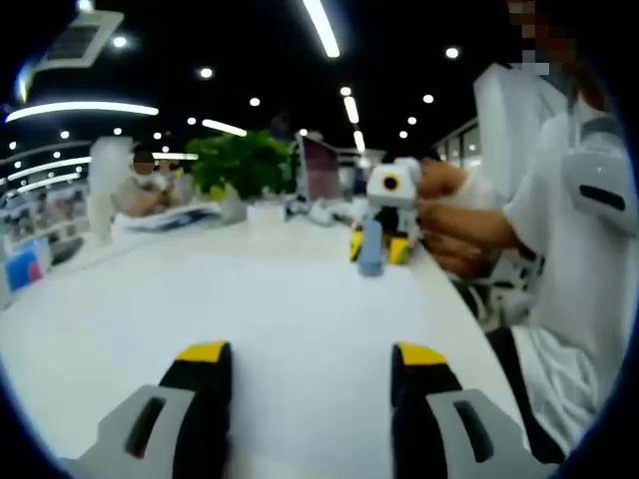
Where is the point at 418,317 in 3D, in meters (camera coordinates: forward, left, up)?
(0.154, -0.081, -0.057)

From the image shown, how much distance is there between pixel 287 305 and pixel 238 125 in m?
6.002

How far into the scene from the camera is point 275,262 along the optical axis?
0.267 metres

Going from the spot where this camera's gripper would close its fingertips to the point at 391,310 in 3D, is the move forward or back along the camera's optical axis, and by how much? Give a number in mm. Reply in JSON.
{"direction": "forward", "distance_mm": 42}

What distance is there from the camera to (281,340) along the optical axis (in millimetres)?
130

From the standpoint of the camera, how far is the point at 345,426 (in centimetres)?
7.0

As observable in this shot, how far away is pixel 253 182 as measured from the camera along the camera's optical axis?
1.640 feet

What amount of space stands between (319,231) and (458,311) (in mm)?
335

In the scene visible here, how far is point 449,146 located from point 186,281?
6590 mm

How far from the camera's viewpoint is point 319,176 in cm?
67.7

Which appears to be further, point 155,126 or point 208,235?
point 155,126

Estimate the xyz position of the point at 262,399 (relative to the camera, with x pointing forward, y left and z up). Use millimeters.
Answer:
(84, 29, -76)

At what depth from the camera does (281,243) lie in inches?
13.92

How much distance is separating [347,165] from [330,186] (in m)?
5.042

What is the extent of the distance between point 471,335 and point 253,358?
0.157m

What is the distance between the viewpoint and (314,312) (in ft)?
0.539

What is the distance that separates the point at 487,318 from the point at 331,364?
1.002 metres

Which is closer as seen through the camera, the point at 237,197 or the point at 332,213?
the point at 237,197

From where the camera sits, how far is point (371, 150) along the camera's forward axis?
16.958 feet

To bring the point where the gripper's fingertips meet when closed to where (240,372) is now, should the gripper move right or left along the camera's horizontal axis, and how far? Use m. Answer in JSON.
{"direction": "left", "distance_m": 0.042}

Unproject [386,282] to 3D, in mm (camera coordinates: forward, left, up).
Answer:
(218, -72, -38)

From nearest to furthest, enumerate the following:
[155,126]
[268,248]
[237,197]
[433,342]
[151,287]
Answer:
1. [433,342]
2. [151,287]
3. [268,248]
4. [237,197]
5. [155,126]

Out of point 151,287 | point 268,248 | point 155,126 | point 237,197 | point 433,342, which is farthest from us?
point 155,126

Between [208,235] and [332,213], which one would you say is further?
[332,213]

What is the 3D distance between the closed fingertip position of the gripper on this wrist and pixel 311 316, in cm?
3.5

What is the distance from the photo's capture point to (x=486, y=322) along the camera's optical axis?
0.711 metres

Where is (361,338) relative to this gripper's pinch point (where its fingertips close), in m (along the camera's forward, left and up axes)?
(0.010, -0.031, -0.012)
